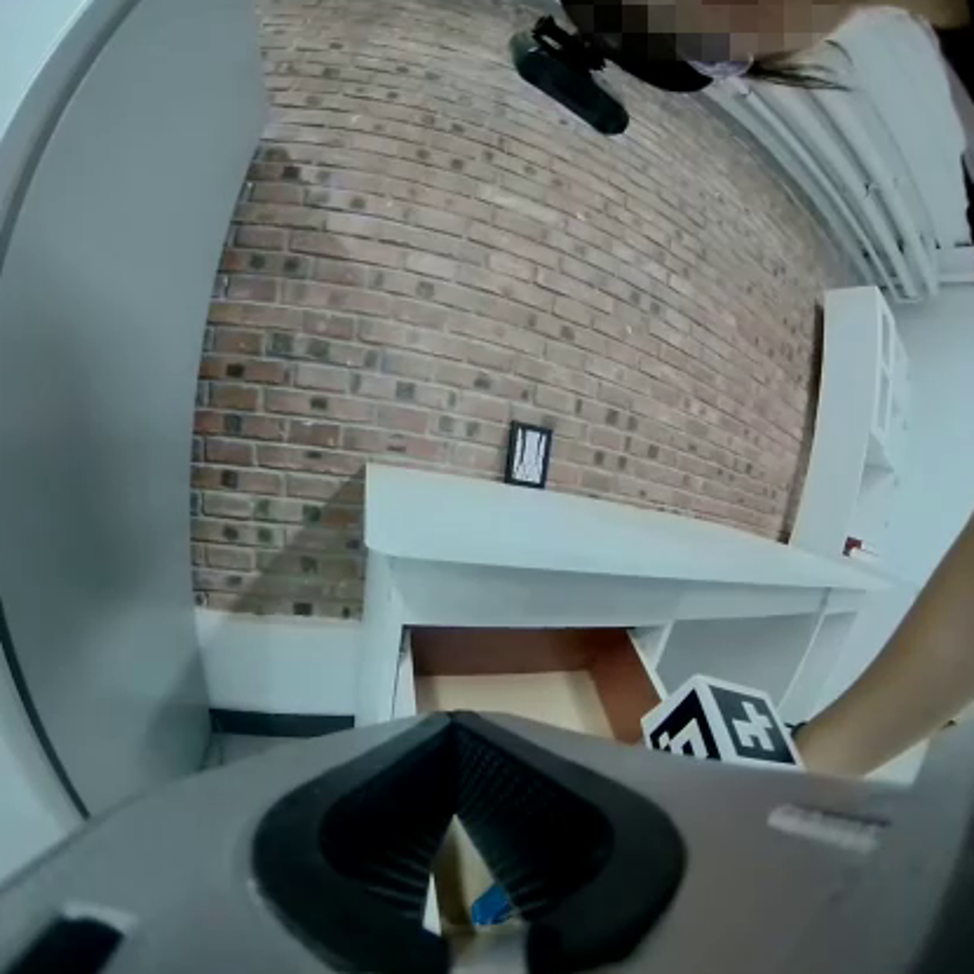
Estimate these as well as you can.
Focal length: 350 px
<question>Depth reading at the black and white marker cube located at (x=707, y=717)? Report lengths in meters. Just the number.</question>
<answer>0.146</answer>
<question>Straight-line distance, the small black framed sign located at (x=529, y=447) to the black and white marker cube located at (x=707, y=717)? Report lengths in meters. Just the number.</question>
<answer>0.760</answer>
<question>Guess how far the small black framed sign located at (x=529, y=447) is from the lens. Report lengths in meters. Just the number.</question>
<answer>0.832</answer>
